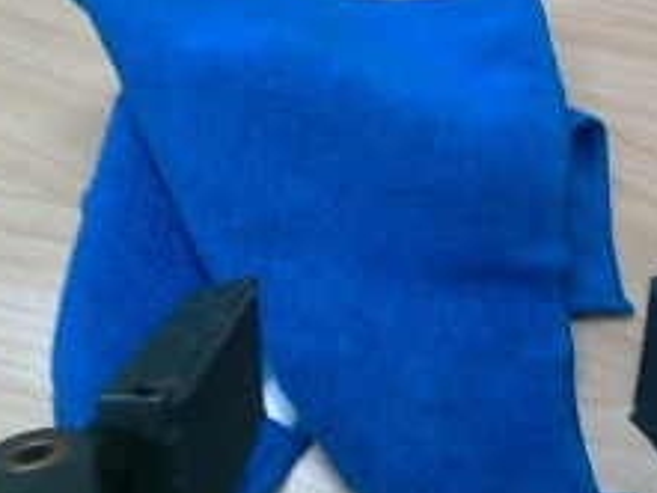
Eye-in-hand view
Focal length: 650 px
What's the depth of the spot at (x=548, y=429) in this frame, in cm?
It's roughly 14.1cm from the lens.
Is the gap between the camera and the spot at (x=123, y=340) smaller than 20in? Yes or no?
Yes
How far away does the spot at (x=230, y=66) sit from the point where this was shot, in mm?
Around 171mm.
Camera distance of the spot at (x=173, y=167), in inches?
6.7in.
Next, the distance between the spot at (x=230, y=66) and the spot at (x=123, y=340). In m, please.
Roughly 0.073m.
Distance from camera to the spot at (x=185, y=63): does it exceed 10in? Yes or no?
No
